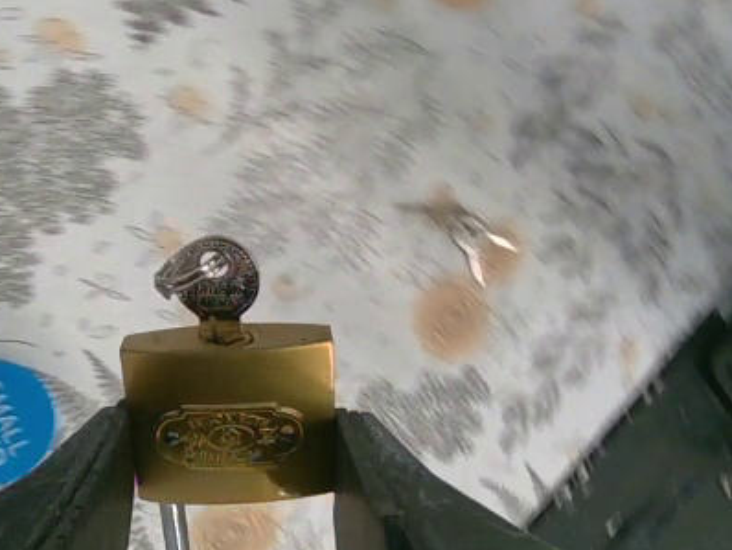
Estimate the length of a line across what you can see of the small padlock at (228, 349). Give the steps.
Real size ≈ 4.7 cm
Opposite edges: (228, 240), (228, 503)
Size in pixels = 503 - 240 = 263 px
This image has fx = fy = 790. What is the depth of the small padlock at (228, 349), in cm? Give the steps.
Depth = focal length × real size / size in pixels = 790 × 4.7 / 263 = 14.1 cm
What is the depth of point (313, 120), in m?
0.36
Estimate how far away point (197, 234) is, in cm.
34.6
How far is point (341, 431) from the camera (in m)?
0.13
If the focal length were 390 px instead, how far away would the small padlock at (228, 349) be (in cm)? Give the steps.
Depth = focal length × real size / size in pixels = 390 × 4.7 / 263 = 7.0 cm
